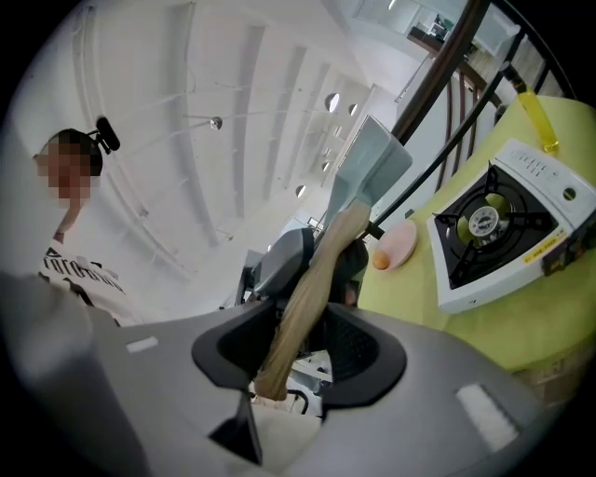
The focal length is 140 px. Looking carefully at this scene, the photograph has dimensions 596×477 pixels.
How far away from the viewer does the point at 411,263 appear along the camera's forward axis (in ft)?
1.347

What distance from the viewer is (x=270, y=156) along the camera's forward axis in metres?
4.399

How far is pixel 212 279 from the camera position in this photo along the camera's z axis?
4001mm

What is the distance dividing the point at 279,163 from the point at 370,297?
5529mm

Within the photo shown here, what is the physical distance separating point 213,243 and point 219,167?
244.3 cm

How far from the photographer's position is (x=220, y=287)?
4.052 m

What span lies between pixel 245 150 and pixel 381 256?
4.049 m

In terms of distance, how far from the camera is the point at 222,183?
331.1cm

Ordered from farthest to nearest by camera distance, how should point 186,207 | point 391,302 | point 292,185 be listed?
point 292,185
point 186,207
point 391,302

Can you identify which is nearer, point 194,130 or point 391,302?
point 391,302

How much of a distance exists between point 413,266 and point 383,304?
0.538ft

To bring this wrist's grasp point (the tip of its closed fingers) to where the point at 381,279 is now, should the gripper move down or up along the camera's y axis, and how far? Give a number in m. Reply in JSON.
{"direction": "down", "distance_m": 0.126}

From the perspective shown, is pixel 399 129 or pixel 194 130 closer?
pixel 399 129

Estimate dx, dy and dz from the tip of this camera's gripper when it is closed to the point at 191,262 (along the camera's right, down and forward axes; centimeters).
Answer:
(-315.6, 72.9, 334.4)

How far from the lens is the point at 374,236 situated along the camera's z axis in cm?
81.5

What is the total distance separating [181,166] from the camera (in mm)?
1993

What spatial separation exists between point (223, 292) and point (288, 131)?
576.4 centimetres

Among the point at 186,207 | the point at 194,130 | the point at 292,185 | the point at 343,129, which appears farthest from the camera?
the point at 292,185

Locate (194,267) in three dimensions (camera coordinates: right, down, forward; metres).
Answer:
(-3.251, 0.996, 3.655)

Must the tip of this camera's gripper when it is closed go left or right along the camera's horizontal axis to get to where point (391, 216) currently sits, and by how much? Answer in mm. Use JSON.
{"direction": "right", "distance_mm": 546}

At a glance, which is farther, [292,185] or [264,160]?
[292,185]

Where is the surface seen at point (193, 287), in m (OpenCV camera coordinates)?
(-3.353, 1.631, 3.633)

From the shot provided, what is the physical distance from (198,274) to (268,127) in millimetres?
4992

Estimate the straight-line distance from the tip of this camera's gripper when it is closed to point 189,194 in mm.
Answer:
3513

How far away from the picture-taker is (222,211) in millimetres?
3871

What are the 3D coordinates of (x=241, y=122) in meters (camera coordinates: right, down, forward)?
(-1.371, -2.630, 2.622)

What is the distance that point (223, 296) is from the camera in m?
4.032
